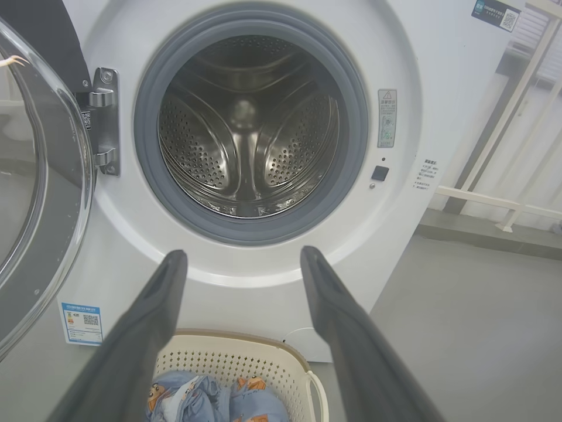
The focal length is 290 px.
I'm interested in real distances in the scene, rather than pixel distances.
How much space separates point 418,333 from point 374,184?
0.569 metres

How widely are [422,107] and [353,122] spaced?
90 millimetres

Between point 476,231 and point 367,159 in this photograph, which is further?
point 476,231

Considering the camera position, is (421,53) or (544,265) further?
(544,265)

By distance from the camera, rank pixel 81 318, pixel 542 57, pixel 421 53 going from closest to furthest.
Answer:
pixel 421 53
pixel 81 318
pixel 542 57

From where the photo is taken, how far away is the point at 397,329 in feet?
2.648

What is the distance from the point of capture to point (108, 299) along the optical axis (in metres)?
0.460

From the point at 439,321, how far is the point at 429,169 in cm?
63.7

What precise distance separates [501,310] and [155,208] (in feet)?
3.733

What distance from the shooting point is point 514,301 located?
3.521ft

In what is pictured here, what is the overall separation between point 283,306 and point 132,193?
321 mm

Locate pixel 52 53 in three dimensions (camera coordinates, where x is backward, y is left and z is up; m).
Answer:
(-0.226, 0.201, 0.140)

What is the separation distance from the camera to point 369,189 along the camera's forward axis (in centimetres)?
45.3

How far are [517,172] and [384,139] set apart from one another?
1.315m

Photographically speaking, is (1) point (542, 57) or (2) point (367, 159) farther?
(1) point (542, 57)

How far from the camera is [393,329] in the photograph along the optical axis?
0.806 m

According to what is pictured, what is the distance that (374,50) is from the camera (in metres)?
0.355

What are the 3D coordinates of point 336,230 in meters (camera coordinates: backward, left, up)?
(-0.482, -0.090, -0.032)

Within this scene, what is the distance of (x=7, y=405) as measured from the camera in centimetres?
40.4

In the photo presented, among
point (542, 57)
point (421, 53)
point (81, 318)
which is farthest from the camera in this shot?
point (542, 57)

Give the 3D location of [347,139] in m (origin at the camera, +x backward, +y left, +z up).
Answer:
(-0.412, -0.092, 0.100)

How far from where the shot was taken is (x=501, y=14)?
1.120 feet

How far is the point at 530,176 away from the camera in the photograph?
1.377 m
